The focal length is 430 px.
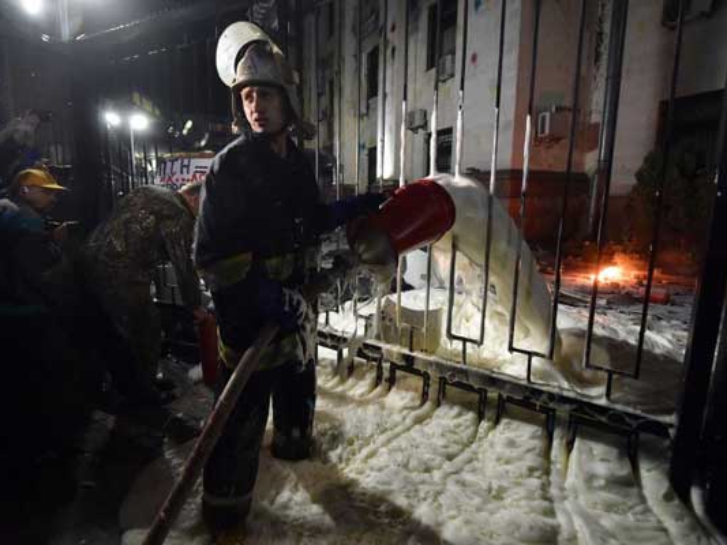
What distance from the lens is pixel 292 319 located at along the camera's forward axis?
6.11 feet

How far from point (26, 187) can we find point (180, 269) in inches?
56.6

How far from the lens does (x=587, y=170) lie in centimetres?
956

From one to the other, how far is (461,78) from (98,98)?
3963 mm

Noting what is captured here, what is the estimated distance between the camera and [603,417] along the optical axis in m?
2.49

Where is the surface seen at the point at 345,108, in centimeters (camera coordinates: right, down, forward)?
(-75, -692, 1823)

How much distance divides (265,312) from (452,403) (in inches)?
70.4

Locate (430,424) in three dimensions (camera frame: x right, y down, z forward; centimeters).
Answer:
(44, 101, 288)

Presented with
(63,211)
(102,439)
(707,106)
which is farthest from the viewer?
(707,106)

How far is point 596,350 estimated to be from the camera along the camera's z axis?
10.8 ft

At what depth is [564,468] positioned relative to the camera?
7.99 feet

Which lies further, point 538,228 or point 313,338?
point 538,228

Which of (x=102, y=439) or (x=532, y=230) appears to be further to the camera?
(x=532, y=230)

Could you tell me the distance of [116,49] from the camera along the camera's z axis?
4495mm

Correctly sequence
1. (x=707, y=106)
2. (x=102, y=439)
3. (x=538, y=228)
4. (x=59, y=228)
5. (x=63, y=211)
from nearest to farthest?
(x=102, y=439) < (x=59, y=228) < (x=63, y=211) < (x=707, y=106) < (x=538, y=228)

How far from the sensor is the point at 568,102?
30.8 ft

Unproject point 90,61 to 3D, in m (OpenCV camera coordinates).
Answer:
(-2.82, -2.18, 4.47)

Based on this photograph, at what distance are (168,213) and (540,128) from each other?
8.18 meters

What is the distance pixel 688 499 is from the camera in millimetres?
2147

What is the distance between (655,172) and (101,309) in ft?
29.0

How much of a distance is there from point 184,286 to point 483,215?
232 cm

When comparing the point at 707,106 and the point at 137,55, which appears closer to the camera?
the point at 137,55

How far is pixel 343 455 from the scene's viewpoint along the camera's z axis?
103 inches
